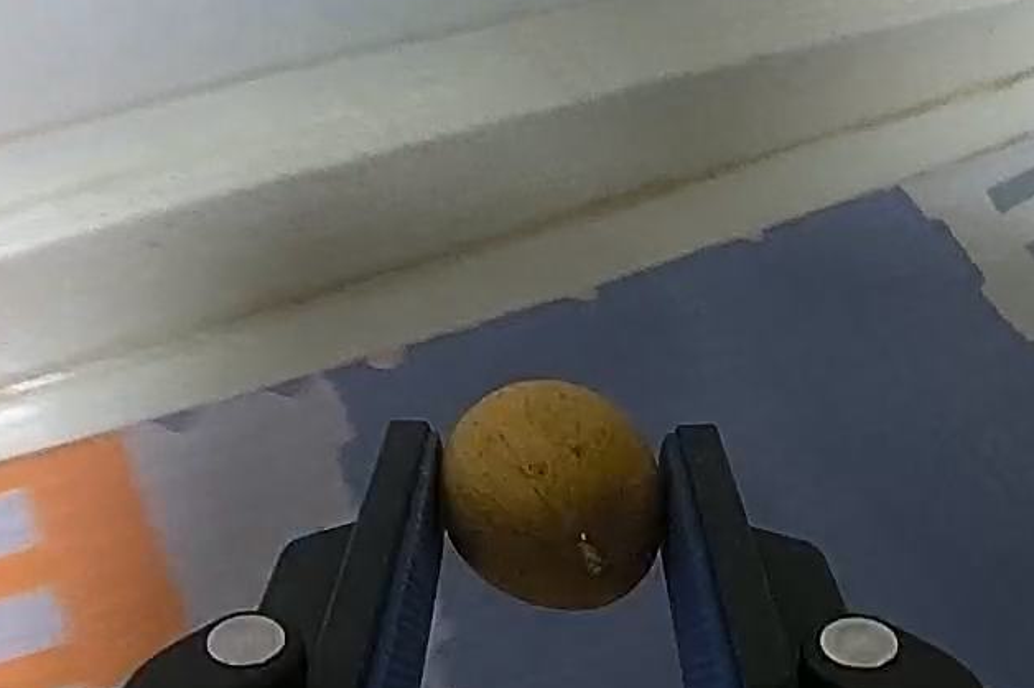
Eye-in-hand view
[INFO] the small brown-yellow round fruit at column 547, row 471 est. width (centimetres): 2.5
